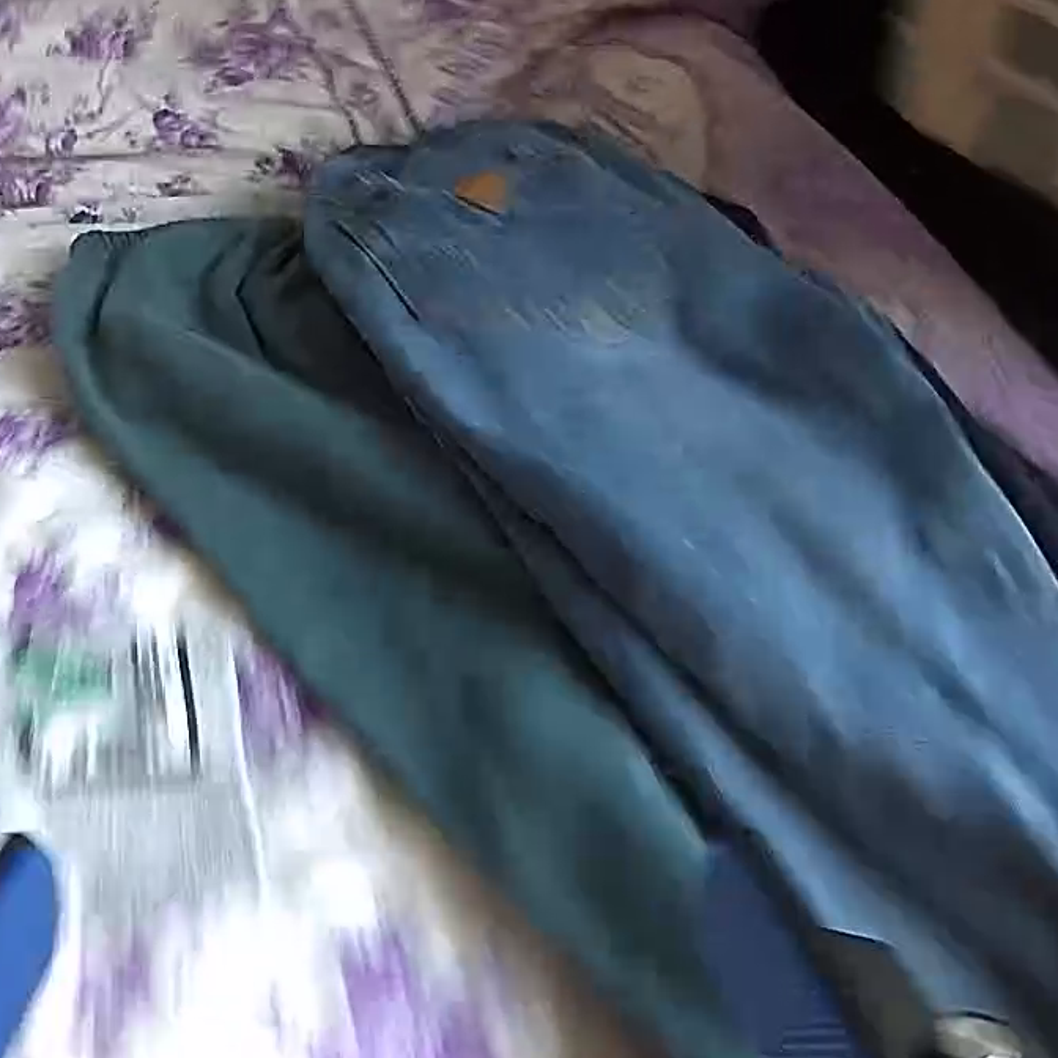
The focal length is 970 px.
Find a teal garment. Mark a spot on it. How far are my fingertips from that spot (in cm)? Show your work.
Where the fingertips would meet: at (393, 854), depth ≈ 12.9 cm
Teal garment: at (208, 356), depth ≈ 31.4 cm
Forward = object depth - fingertip depth = 31.4 - 12.9 = 18.5 cm
Right of the fingertips ≈ -6.0 cm
Down from the fingertips ≈ -11.4 cm
Total distance = √(forward² + right² + down²) = √(18.5² + (-6.0)² + (-11.4)²) = 22.5 cm
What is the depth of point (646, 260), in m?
0.327
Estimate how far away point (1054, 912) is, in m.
0.148
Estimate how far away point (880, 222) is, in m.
0.383
